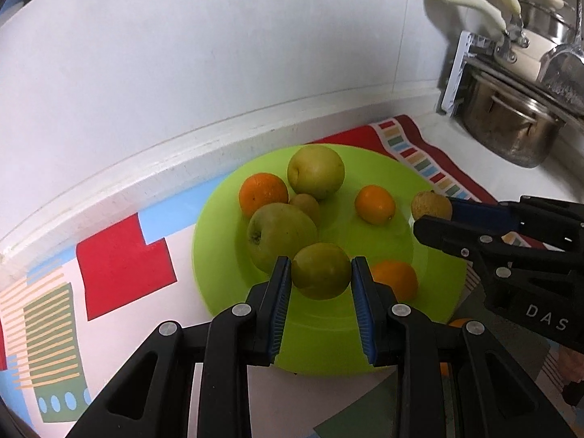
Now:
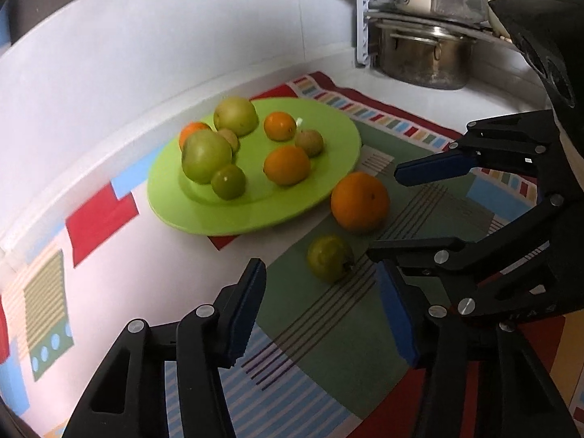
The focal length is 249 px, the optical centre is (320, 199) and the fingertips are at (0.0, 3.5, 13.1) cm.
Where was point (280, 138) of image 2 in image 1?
[374, 222]
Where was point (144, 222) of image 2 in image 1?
[184, 297]
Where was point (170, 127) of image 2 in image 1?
[222, 156]
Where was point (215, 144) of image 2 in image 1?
[301, 227]
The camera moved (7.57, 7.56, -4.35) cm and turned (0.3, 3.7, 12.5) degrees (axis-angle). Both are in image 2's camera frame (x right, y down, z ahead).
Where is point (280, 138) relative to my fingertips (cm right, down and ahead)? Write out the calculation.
Same point in image 1: (374, 222)
Lens distortion: small
With the camera's turn undone = (374, 222) rotated by (-0.3, -3.7, -12.5) degrees = (361, 213)
Shift in x = 361 - 280 = 81 px
Pixels from centre = 361 - 320 = 41 px
Depth = (focal length * move right - pixels from centre * move ahead) / shift = (249 * 7.57 - 41 * (-4.35)) / 81 = (1884.93 - (-178.35)) / 81 = 2063.28 / 81 = 25.5 cm
Right of the camera: about -4.2 cm
Down from the camera: about -6.5 cm
Offset = (right, down, depth) - fingertips = (-4.2, -6.5, 25.5) - (0.0, 3.5, 13.1) = (-4.2, -10.0, 12.4) cm
Between the fingers? no
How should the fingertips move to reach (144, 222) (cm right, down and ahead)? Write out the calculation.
Same point in image 1: (184, 297)
Lens distortion: too large to triangulate
Depth: about 19.6 cm
Right of the camera: about -17.0 cm
Down from the camera: about 2.2 cm
Offset = (right, down, depth) - fingertips = (-17.0, 2.2, 19.6) - (0.0, 3.5, 13.1) = (-17.0, -1.3, 6.5) cm
Between the fingers? no
